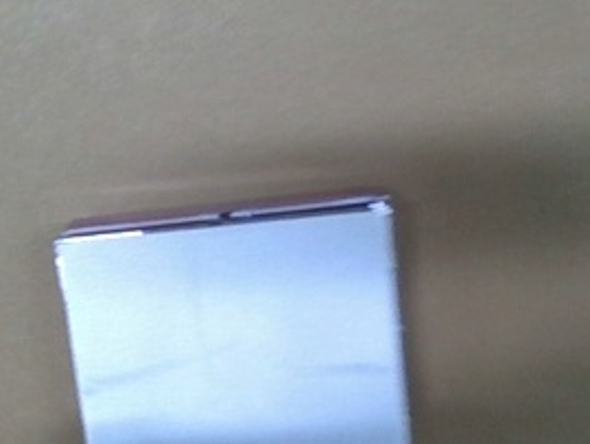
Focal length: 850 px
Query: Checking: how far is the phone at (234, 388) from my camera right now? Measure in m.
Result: 0.186
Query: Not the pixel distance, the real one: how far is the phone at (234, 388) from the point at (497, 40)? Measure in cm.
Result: 9.7
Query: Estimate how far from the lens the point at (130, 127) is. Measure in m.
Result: 0.194
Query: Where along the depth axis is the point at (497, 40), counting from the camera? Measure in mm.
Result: 190
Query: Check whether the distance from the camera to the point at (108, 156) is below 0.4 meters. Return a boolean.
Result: True
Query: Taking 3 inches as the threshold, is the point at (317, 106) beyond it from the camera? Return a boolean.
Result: True
